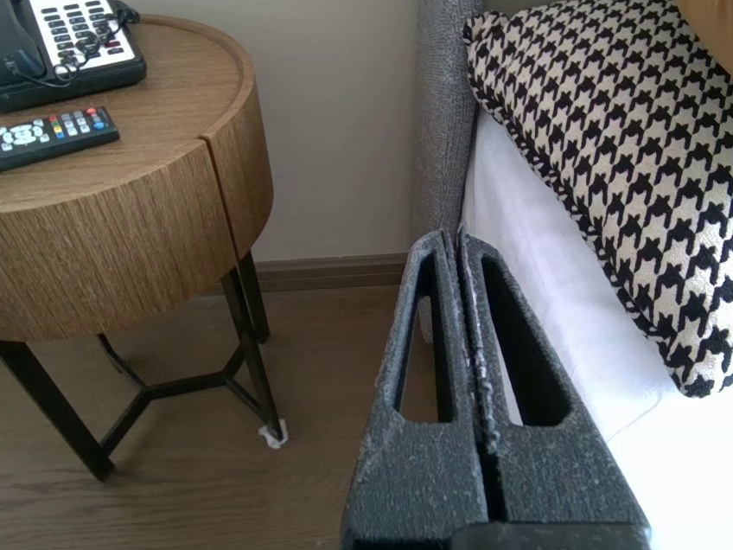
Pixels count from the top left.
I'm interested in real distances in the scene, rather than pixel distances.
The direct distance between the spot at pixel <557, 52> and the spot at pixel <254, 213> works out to 35.3 centimetres.
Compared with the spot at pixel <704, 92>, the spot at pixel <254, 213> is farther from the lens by 27.5 centimetres.
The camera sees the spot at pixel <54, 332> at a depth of 54.4 centimetres.
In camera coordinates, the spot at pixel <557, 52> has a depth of 43.3 centimetres.
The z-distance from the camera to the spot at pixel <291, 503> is 87.6 centimetres.
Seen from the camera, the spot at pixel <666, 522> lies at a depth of 29.5 centimetres.
